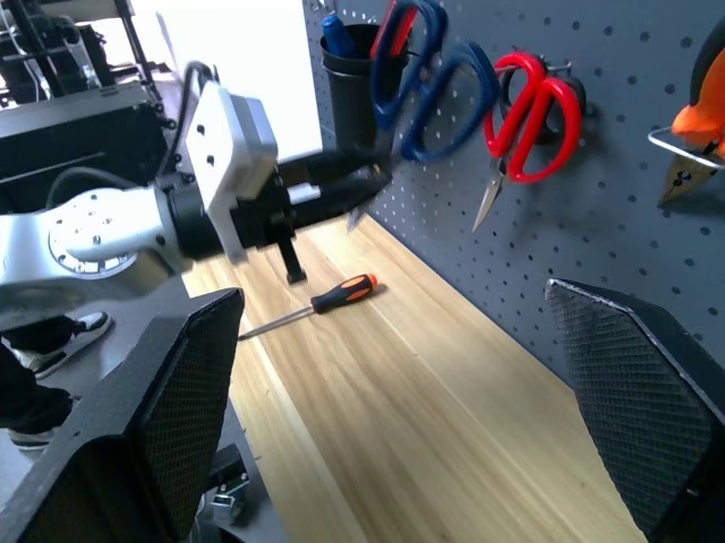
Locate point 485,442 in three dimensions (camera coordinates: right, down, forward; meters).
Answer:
(0.116, 0.155, 0.395)

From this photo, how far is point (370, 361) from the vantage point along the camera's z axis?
0.48 meters

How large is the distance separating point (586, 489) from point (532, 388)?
99mm

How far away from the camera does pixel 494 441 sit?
395 mm

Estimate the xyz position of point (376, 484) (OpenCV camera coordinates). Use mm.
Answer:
(17, 185, 380)

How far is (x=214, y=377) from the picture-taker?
82mm

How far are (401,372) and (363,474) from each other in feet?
0.38

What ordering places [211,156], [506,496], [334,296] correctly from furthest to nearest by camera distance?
[334,296] → [506,496] → [211,156]

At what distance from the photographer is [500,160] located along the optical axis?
1.101 feet

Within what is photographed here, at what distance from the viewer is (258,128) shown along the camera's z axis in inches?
8.49

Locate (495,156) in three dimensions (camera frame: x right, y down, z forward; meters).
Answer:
(0.104, -0.084, 0.330)

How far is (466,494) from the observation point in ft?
1.19

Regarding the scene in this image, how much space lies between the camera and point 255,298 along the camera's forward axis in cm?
58.5

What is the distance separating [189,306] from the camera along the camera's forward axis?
8.5cm

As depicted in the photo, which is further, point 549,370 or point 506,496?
point 549,370

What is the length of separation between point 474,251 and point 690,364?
477 millimetres

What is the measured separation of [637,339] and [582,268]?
13.16 inches

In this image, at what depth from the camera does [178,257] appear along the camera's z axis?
27.5cm

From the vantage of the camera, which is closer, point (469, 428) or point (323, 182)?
point (323, 182)

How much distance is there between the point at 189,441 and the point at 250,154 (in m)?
0.16

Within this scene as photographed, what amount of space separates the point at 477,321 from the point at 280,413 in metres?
0.24

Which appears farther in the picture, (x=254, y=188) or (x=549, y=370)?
(x=549, y=370)

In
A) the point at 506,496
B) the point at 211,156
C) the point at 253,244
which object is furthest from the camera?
the point at 506,496
